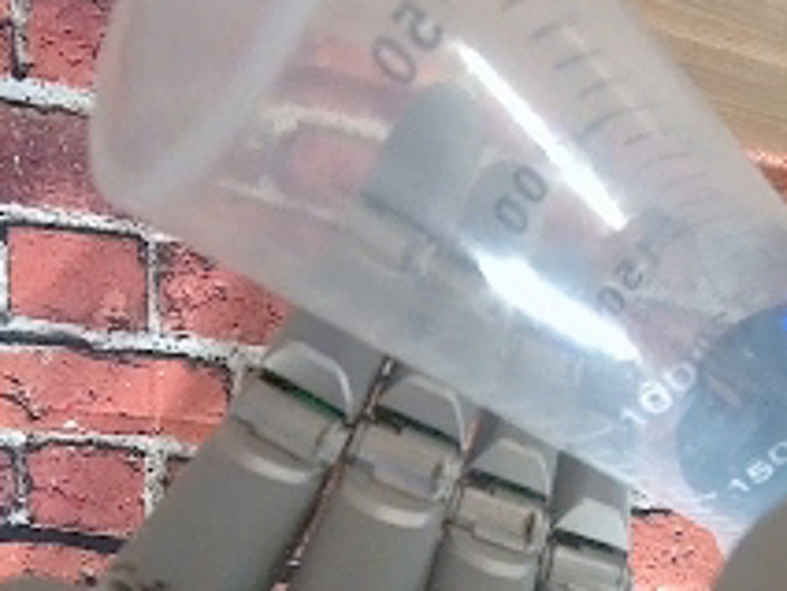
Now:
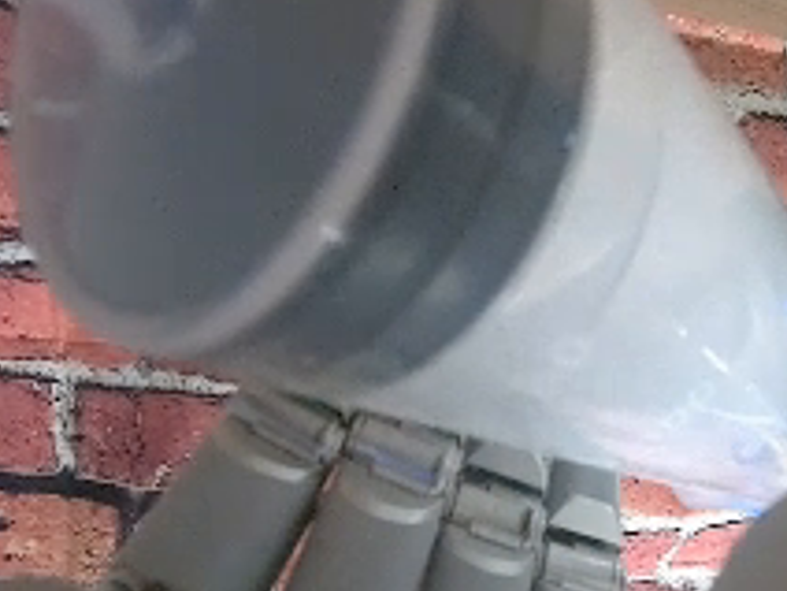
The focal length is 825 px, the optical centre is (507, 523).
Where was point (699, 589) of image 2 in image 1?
out of view
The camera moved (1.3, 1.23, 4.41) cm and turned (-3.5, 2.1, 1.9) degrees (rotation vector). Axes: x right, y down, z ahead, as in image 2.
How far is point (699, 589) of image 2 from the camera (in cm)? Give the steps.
Match in image 1: out of view, so can't triangulate
Depth: about 68.0 cm
